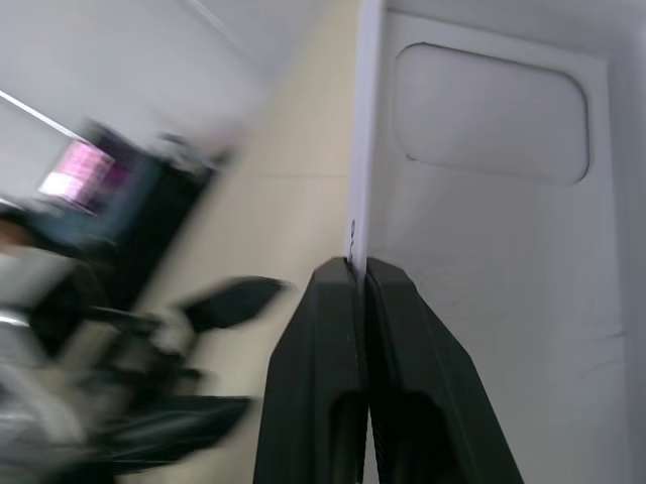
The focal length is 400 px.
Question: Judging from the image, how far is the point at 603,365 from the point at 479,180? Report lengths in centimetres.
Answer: 6.7 cm

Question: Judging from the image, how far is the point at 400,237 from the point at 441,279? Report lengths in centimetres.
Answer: 1.7 cm

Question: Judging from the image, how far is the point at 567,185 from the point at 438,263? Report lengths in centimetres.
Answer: 6.1 cm

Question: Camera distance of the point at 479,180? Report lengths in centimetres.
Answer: 12.1 cm

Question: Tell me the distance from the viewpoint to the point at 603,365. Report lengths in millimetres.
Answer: 119 mm

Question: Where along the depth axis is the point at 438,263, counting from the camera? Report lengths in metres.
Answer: 0.113 m

